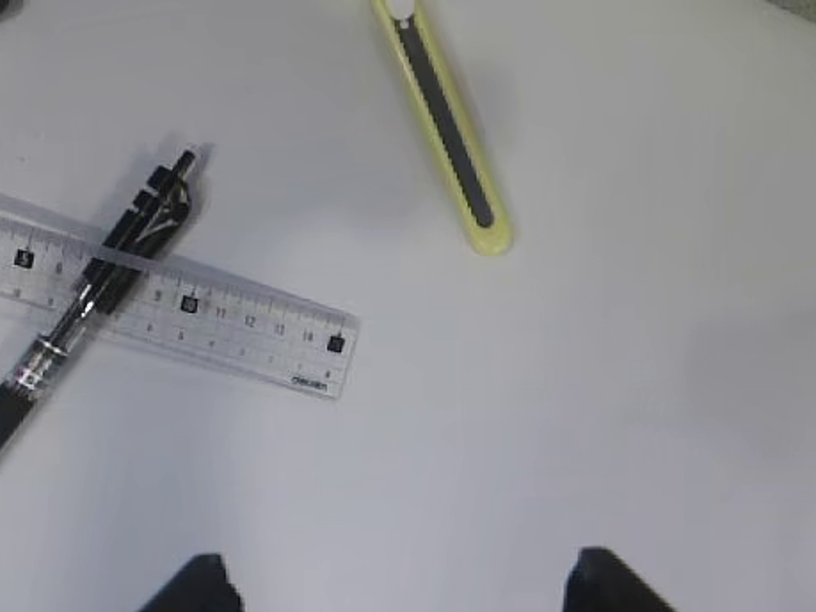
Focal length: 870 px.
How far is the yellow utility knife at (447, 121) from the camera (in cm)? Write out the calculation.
Physical size ≈ 1.5 cm
Edge pixels: (423, 132), (466, 114)
Apparent size = √((466 − 423)² + (132 − 114)²) = 47 px
Distance = focal length × physical size / apparent size = 870 × 1.5 / 47 = 27.8 cm
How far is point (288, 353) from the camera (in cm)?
29.4
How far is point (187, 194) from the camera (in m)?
0.281
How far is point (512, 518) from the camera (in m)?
0.312
